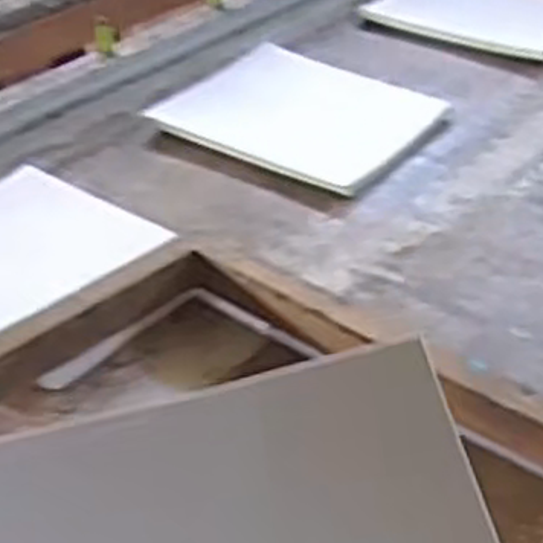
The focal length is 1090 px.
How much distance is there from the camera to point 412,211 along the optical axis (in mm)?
1037

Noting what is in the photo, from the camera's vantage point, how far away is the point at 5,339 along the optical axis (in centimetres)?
81.1

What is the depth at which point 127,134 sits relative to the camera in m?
1.19

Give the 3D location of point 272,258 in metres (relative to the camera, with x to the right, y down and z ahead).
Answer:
(0.001, -0.011, 0.965)

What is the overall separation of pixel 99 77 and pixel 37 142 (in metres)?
0.12

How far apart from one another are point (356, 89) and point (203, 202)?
0.955ft

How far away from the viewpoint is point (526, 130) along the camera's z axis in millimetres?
1152

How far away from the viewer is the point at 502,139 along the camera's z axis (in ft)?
3.73

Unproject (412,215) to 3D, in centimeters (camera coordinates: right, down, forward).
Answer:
(13.4, -5.3, 103.1)

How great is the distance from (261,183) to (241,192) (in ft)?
0.09

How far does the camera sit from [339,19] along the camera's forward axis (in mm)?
1433

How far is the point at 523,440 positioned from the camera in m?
0.73

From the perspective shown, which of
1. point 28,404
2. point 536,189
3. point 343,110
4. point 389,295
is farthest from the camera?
point 343,110

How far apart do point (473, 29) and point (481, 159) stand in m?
0.33

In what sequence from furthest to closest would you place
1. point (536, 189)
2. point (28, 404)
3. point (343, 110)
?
point (343, 110)
point (536, 189)
point (28, 404)

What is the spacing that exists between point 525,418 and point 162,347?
0.30m

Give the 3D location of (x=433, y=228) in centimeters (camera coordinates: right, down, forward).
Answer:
(15.2, -4.1, 101.0)

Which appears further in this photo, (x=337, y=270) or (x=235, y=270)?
(x=337, y=270)

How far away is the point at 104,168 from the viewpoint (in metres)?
1.10

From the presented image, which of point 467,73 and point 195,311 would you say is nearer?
point 195,311

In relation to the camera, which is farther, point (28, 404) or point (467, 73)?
point (467, 73)

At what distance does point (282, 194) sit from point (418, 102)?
0.748 ft

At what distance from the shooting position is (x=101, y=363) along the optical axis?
867 millimetres
